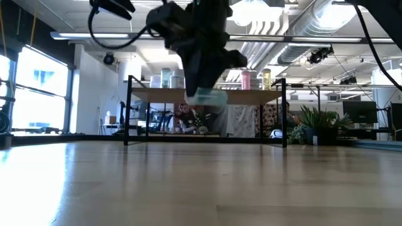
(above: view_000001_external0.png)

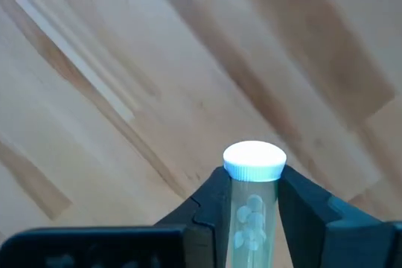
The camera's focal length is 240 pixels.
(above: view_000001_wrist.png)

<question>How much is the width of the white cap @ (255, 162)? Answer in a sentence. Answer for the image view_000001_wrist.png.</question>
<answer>The white cap @ (255, 162) measures 1.0 in across.</answer>
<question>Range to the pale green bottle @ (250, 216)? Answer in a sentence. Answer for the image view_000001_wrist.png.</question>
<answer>The pale green bottle @ (250, 216) lies at roughly 3.9 in from the camera.</answer>
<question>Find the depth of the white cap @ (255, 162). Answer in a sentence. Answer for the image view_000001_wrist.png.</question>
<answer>The white cap @ (255, 162) appears at a camera distance of 3.7 in.</answer>
